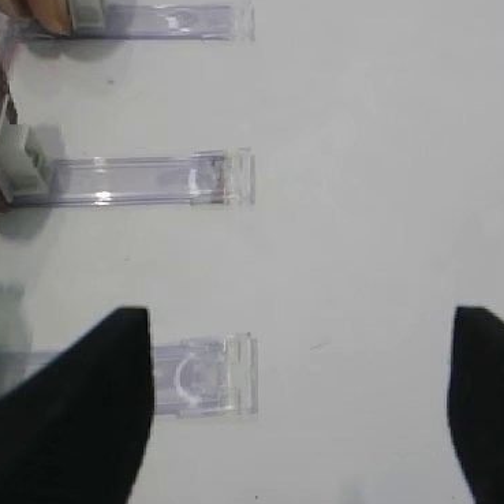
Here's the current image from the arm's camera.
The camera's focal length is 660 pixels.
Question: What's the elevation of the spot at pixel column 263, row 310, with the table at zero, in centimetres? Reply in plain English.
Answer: It's 0.0 cm up.

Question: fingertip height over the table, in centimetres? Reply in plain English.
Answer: The drop is 20.3 cm.

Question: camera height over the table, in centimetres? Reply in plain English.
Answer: It's 31.6 cm up.

